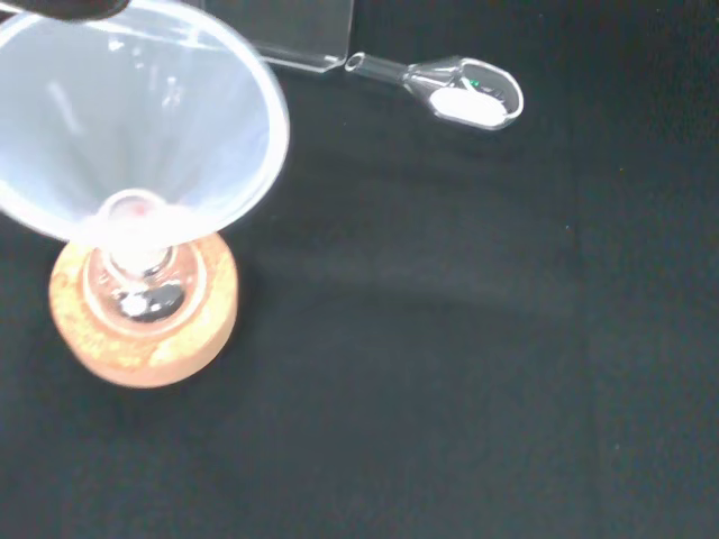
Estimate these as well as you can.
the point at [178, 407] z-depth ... 31.5 cm
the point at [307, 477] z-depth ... 31.3 cm
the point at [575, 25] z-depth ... 46.5 cm
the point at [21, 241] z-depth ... 33.3 cm
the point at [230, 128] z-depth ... 22.5 cm
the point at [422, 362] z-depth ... 34.7 cm
